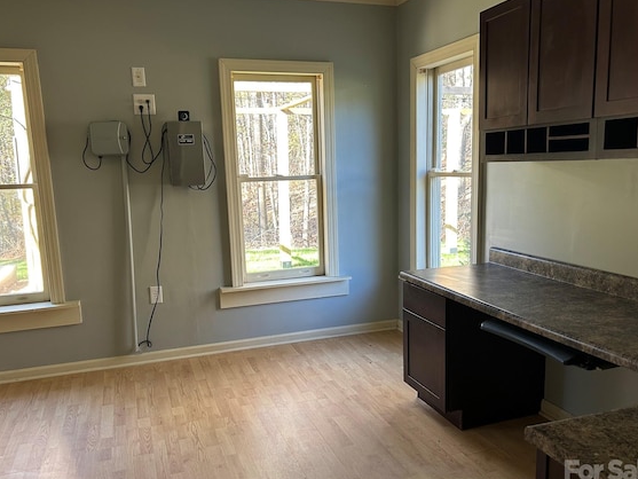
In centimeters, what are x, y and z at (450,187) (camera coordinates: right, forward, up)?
(93, 367, 37)

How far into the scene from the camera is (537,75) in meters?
2.17

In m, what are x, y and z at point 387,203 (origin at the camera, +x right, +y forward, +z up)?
(0.56, 4.20, 0.29)

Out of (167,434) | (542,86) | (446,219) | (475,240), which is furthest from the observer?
(446,219)

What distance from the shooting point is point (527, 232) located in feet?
9.22

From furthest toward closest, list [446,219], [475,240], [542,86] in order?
[446,219] → [475,240] → [542,86]

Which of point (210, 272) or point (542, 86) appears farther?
point (210, 272)

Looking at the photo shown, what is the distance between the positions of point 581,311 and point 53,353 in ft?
10.7

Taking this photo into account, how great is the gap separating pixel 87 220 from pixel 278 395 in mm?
1740

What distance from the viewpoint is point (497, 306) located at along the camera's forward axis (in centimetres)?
218

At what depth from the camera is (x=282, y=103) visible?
387cm

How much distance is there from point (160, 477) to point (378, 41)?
10.9 feet

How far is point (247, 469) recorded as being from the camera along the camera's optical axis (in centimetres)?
236

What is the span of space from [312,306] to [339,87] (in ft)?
5.59

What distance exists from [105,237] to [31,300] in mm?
661

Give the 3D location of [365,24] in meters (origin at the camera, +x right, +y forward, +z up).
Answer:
(0.36, 3.96, 1.63)

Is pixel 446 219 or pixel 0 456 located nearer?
pixel 0 456

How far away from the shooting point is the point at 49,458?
8.15ft

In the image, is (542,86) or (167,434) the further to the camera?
(167,434)

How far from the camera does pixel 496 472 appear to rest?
2.28 m

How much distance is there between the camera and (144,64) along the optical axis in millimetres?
3479

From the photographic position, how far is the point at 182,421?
9.31ft

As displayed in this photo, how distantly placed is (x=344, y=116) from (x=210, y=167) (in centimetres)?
110
